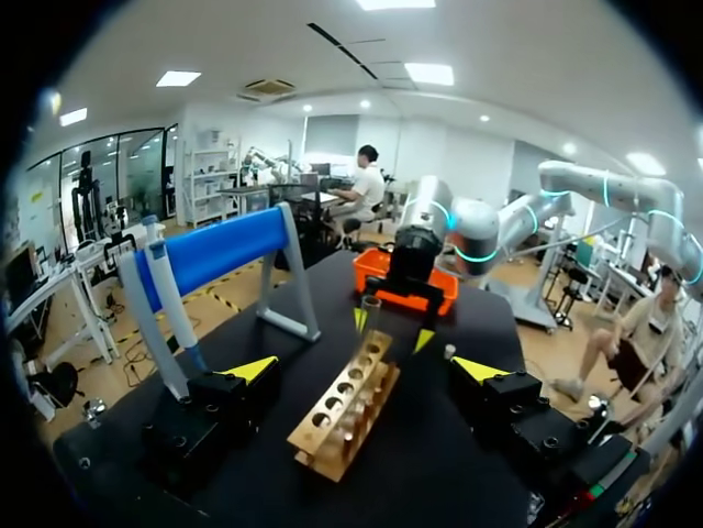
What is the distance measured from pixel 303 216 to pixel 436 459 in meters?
1.906

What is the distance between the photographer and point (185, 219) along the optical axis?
3515mm

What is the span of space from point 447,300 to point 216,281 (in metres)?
2.217

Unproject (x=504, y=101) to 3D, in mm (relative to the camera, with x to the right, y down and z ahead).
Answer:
(2139, -2625, 2296)

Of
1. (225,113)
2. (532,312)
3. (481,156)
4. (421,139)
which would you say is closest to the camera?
(532,312)

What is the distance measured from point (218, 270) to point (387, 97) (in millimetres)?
4395

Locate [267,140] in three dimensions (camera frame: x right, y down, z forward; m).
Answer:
(-2.308, -3.257, 4.608)

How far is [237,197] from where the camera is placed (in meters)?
4.271

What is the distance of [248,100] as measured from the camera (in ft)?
10.425

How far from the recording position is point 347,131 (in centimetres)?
507.7

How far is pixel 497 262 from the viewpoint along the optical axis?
1.591 feet

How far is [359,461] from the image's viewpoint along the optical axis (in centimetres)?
25.3

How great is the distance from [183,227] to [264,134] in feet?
9.260

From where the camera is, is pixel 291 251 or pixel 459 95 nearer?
pixel 291 251

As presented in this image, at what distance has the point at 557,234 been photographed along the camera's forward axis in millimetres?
1767

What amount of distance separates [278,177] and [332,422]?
2.841 m

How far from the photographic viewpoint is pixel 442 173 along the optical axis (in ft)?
15.016

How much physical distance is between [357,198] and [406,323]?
7.139ft

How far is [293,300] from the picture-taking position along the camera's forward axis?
1.949ft

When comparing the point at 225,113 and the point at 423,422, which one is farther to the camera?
the point at 225,113

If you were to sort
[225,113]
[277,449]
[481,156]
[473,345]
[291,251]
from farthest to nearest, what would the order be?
[481,156]
[225,113]
[473,345]
[291,251]
[277,449]

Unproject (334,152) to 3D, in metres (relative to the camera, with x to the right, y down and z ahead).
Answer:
(-0.740, -3.170, 5.402)

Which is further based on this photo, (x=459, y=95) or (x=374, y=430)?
(x=459, y=95)
